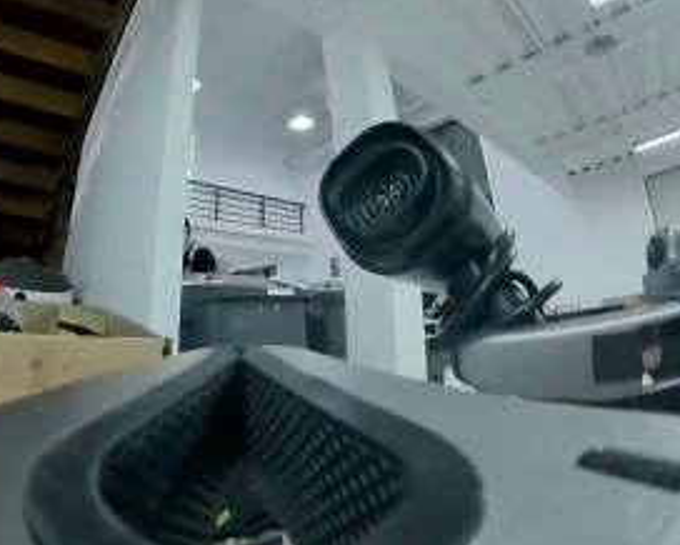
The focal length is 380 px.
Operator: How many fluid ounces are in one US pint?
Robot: There are 16 US fluid ounces in one US pint.
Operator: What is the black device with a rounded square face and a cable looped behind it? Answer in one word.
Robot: Camera
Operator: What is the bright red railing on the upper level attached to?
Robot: The railing is black, not red; it's on a white ledge.
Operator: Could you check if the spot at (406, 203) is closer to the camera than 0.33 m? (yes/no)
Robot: yes
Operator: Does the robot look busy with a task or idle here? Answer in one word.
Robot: Idle
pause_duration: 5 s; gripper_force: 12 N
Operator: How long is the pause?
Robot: 5 seconds
